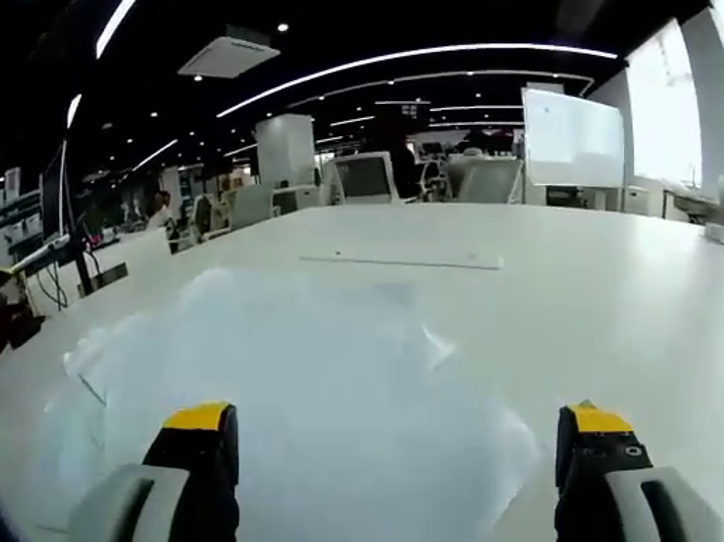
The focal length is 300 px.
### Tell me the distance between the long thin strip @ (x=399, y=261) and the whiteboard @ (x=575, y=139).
1.789 m

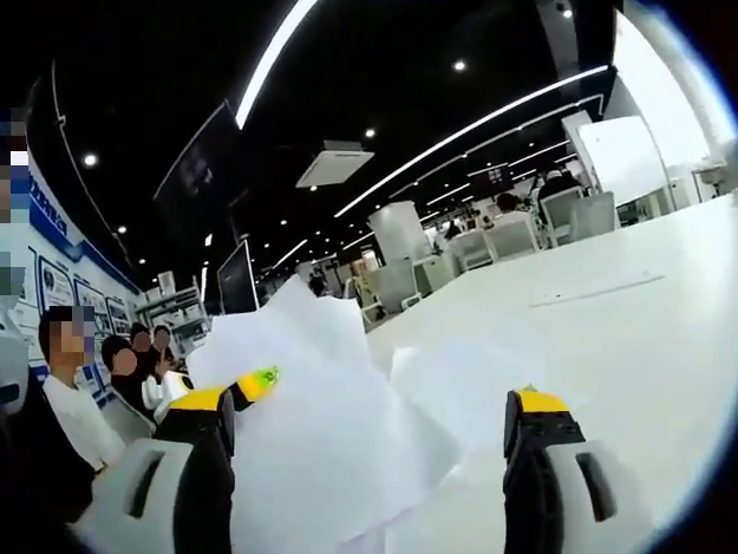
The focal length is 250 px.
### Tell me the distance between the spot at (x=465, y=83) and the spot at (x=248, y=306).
3.695 m

